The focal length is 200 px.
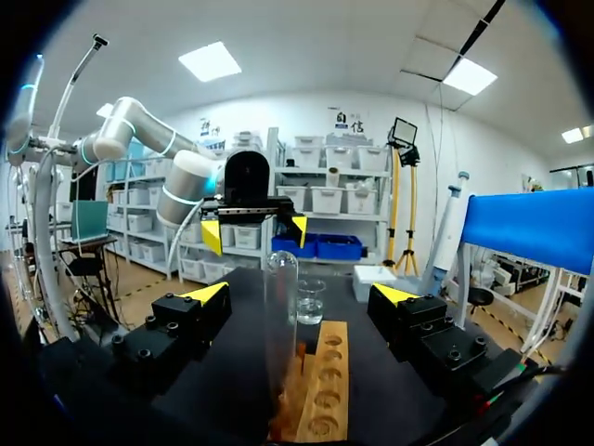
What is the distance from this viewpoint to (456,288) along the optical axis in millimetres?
1613

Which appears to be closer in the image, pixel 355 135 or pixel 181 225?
pixel 181 225

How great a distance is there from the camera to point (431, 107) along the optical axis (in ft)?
6.744

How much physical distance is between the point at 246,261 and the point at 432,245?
2.350m

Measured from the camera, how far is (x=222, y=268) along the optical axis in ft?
6.470

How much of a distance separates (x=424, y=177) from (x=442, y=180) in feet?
1.017

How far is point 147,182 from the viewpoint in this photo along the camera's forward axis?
2.578m

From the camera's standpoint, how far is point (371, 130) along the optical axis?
2.209m

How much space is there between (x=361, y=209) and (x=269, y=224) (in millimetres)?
889

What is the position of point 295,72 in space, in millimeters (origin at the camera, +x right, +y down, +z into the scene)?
(-67, -1763, 1899)

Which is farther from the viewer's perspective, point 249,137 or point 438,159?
point 438,159

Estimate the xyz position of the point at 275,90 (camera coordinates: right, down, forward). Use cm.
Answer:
(-36.5, -178.6, 232.7)

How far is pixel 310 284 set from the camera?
0.397m

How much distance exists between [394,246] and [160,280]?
3.051 m

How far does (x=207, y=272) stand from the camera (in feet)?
6.592

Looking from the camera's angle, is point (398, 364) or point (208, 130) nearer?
point (398, 364)

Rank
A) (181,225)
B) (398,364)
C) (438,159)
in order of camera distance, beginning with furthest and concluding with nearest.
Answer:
(438,159) > (181,225) > (398,364)

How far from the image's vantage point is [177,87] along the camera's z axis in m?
1.925

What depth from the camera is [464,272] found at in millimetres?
247

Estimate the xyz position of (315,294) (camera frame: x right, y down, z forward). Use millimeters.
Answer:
(27, 149, 362)

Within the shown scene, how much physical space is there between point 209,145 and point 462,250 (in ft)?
9.859

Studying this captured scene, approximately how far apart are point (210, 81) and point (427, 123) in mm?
3023

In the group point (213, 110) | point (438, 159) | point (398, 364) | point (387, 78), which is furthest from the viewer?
point (213, 110)
